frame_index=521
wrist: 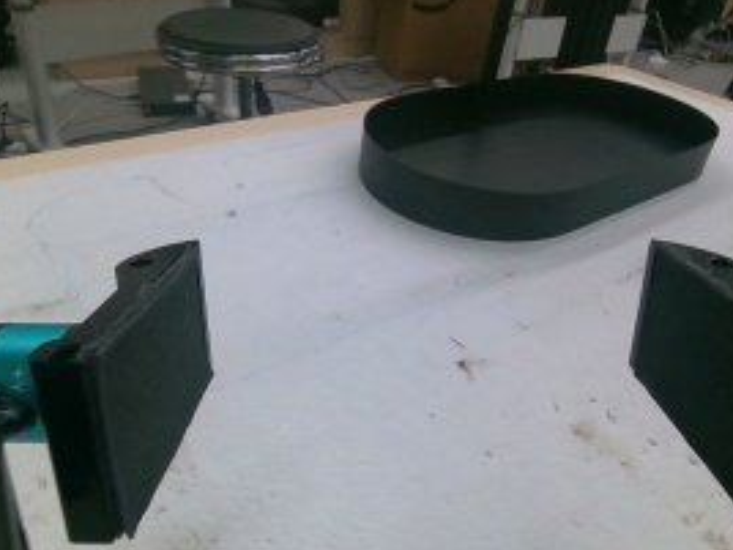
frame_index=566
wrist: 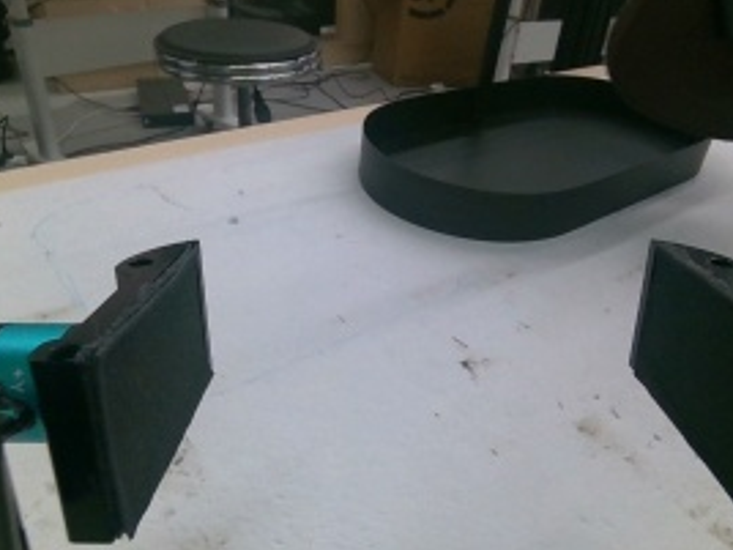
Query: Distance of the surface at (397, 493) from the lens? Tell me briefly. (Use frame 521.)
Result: The surface at (397, 493) sits 19.0 cm from the camera.
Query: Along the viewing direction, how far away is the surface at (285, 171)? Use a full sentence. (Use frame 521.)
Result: By my estimate, the surface at (285, 171) is 37.4 cm from the camera.
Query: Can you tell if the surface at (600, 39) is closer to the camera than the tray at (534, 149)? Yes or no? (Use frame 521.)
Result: No.
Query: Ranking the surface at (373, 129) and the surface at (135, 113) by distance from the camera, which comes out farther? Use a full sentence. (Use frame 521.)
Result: Of the surface at (373, 129) and the surface at (135, 113), the one with the larger depth is the surface at (135, 113).
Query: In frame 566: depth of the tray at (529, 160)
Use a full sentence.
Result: Seen from the camera, the tray at (529, 160) lies at a depth of 43.0 cm.
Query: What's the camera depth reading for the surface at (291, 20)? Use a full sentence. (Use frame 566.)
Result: The surface at (291, 20) has a depth from the camera of 269.9 cm.
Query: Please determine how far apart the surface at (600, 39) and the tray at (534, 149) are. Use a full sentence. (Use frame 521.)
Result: A string stretched from the surface at (600, 39) to the tray at (534, 149) would measure 116.0 cm.
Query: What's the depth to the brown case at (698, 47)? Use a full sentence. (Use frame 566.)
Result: The distance from the camera to the brown case at (698, 47) is 30.8 cm.
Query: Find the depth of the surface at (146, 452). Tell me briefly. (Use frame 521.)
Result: The depth of the surface at (146, 452) is 7.9 cm.
